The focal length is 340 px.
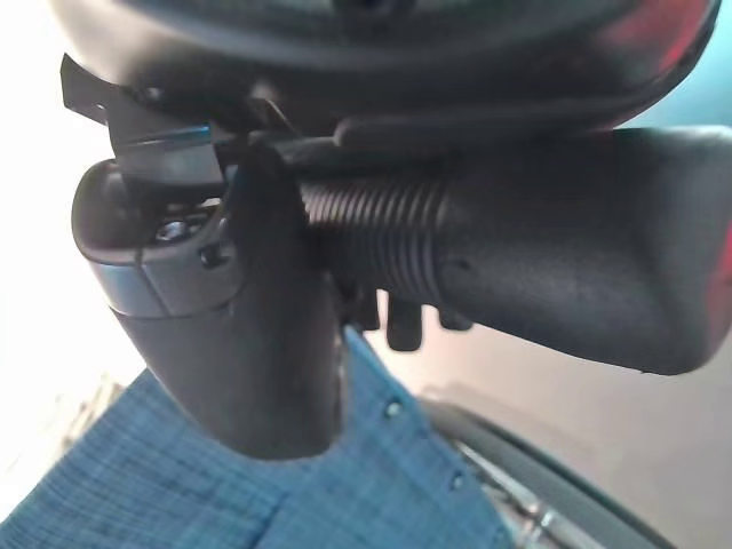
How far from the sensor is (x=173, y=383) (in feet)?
0.25

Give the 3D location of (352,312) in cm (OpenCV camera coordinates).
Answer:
(-0.4, 0.8, 10.4)

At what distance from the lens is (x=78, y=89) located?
5.7 centimetres

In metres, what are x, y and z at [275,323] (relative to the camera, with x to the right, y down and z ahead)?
(-0.019, 0.008, 0.073)

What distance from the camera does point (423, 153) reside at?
7.3cm

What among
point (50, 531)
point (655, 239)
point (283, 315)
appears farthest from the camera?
point (50, 531)

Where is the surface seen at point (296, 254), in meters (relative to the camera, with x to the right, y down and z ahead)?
(-0.015, -0.007, 0.077)

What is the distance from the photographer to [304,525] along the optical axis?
6.73 inches

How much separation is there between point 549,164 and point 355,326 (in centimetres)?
7.1

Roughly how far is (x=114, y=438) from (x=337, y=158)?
0.11 m

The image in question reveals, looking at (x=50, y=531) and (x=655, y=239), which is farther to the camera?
(x=50, y=531)

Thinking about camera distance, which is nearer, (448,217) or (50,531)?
(448,217)

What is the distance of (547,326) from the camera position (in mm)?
65

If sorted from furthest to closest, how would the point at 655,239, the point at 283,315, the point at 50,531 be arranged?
the point at 50,531
the point at 283,315
the point at 655,239

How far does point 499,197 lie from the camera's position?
6.5 cm

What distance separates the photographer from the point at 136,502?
118mm

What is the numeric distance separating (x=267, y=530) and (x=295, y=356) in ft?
0.40

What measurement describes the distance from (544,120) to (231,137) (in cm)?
5.6

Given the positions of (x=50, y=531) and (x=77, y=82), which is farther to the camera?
(x=50, y=531)

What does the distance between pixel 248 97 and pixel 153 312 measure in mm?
42

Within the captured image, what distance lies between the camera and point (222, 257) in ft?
0.20

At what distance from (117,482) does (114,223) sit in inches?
3.90

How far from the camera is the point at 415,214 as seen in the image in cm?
7.4
